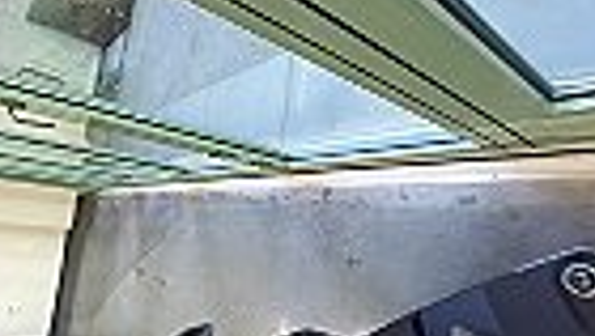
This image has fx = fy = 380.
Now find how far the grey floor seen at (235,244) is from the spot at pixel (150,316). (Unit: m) 1.13 m
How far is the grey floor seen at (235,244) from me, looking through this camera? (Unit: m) 2.01 m
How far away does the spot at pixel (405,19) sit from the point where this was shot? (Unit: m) 0.49 m
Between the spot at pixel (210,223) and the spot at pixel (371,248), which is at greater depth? The spot at pixel (210,223)
